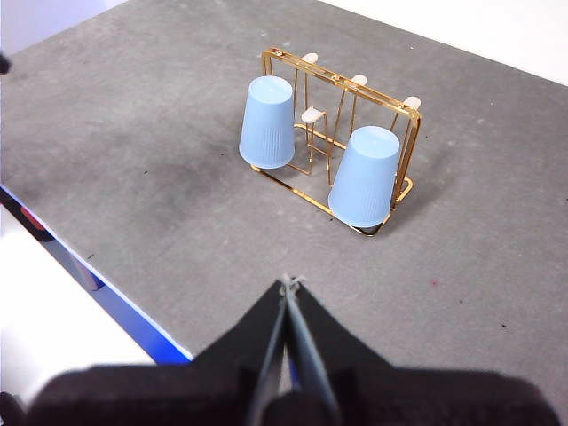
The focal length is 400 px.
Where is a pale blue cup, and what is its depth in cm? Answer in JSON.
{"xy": [267, 137], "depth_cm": 51.0}
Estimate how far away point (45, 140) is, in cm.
66.0
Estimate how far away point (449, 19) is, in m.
0.791
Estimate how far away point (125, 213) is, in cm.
57.1
